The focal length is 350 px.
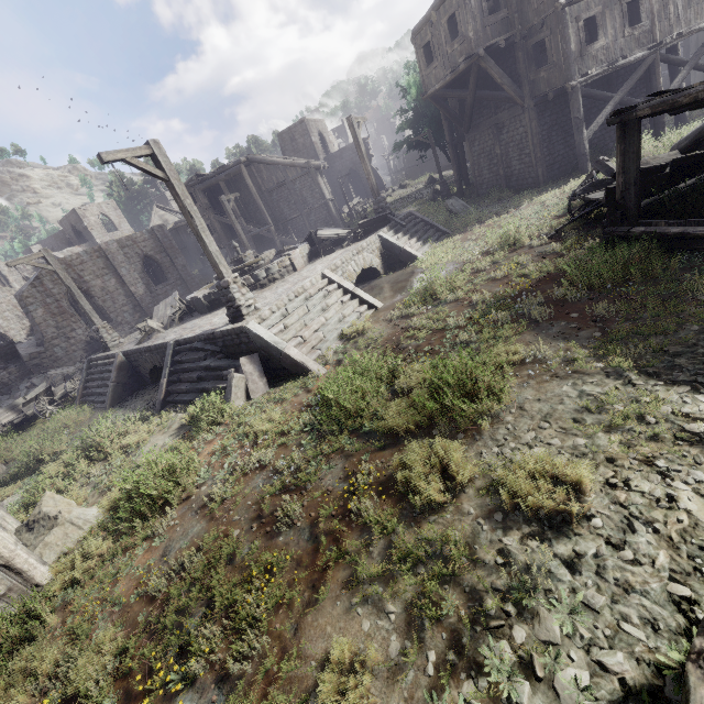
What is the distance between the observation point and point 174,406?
10.5 metres

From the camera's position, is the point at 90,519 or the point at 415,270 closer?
the point at 90,519

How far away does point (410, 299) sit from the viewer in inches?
416

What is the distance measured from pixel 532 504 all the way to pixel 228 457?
539 cm

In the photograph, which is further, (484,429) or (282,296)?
(282,296)

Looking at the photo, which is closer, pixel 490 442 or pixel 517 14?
pixel 490 442

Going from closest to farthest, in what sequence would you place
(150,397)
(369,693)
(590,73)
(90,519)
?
(369,693) → (90,519) → (150,397) → (590,73)

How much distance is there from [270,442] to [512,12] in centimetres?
2110

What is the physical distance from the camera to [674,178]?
29.5 ft

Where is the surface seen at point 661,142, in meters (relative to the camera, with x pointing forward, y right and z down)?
(15.88, 13.97, -9.45)

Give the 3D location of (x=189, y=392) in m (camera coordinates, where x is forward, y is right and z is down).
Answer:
(10.26, -4.73, 1.17)

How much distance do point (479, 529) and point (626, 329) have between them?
417 centimetres

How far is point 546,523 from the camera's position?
342 cm

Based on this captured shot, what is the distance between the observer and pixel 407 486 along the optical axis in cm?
446

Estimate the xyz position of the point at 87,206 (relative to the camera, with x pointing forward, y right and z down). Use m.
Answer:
(50.16, -37.70, -20.77)

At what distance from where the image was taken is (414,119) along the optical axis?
109 ft

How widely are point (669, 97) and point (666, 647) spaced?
336 inches

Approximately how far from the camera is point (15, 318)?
39.9 metres

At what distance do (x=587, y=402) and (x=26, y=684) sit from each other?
7.29 meters

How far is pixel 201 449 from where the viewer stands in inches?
295

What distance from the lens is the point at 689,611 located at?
253cm

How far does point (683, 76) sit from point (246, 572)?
2599cm

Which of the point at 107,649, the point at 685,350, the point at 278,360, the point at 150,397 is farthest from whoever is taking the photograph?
the point at 150,397
